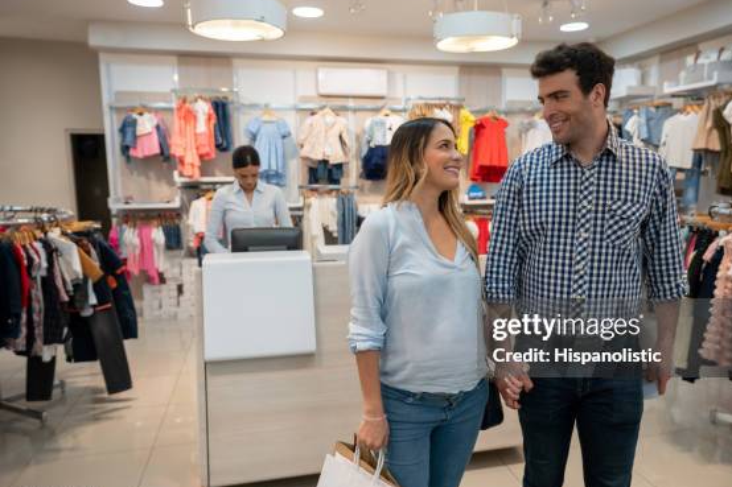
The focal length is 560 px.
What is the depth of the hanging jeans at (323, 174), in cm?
620.7
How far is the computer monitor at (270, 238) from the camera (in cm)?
265.8
